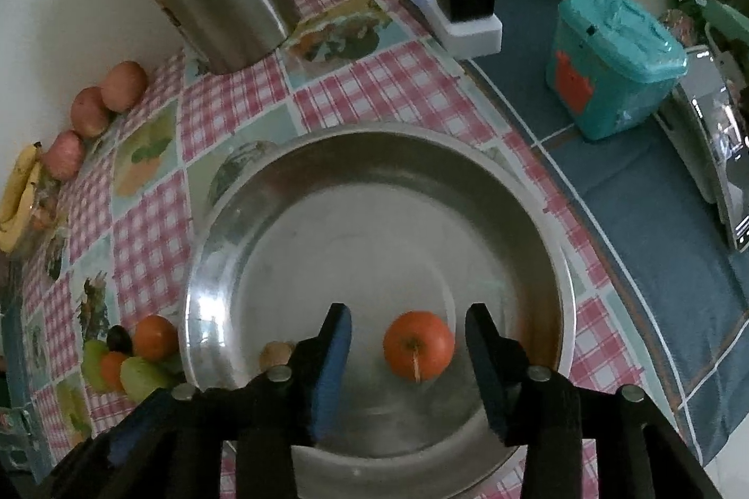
Query: will need to grip the orange fruit located at [418, 345], how wide is it
In inches, please.
Result: I'd say 1.4 inches.
Query: What distance separates the orange fruit located at [418, 345] from the camera? In inches, please.
Result: Approximately 5.9 inches.
